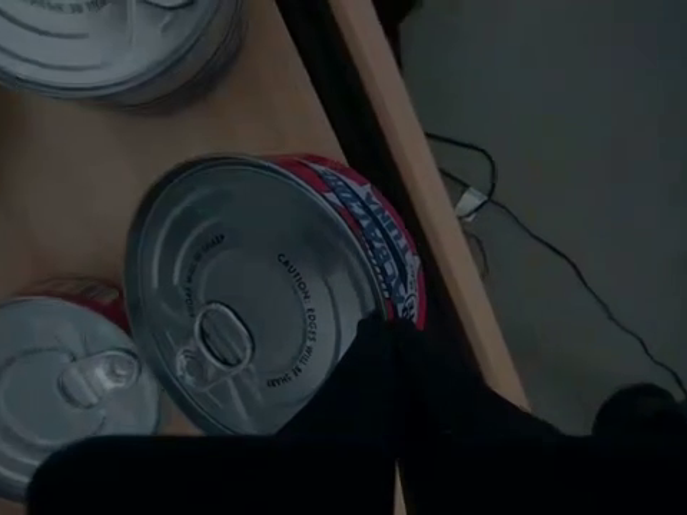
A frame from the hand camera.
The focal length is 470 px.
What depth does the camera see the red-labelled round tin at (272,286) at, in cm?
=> about 11 centimetres
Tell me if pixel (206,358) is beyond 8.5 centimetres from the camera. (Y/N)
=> Y
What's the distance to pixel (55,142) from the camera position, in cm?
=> about 19 centimetres
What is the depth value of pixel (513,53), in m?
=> about 0.80 metres
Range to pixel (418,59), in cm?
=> about 78 centimetres
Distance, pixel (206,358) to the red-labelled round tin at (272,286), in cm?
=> about 3 centimetres
